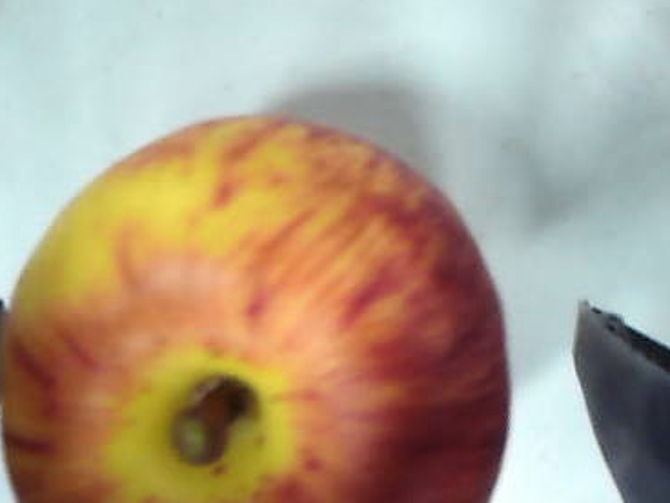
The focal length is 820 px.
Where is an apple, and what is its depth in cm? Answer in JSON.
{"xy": [253, 359], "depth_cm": 9.4}
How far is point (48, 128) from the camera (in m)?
0.159
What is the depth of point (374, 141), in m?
0.155
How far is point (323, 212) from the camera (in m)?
0.096
